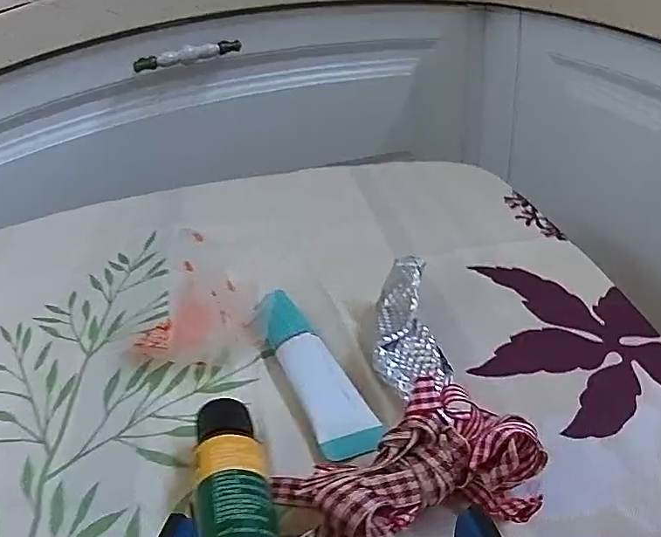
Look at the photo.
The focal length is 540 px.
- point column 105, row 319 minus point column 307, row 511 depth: 10.5 cm.
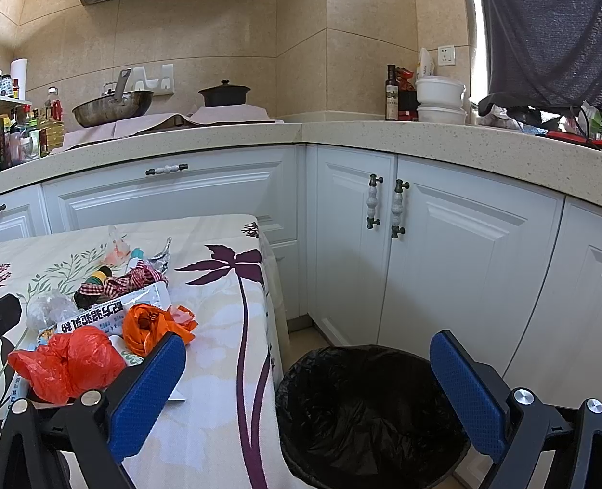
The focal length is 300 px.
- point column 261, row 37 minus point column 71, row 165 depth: 58.6 cm.
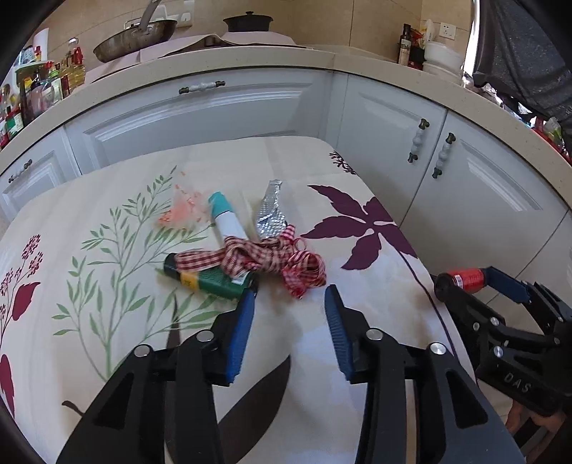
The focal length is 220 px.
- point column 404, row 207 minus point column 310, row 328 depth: 41.0 cm.
